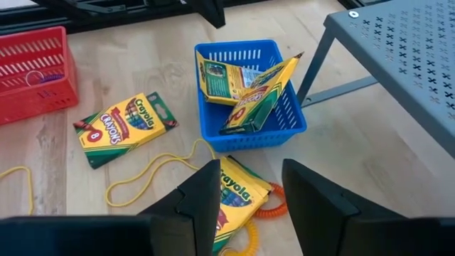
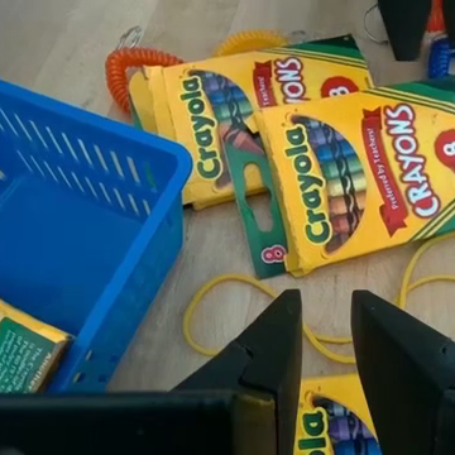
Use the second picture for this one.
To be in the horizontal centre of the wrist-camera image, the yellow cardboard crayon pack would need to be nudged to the left.
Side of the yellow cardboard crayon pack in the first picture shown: left.
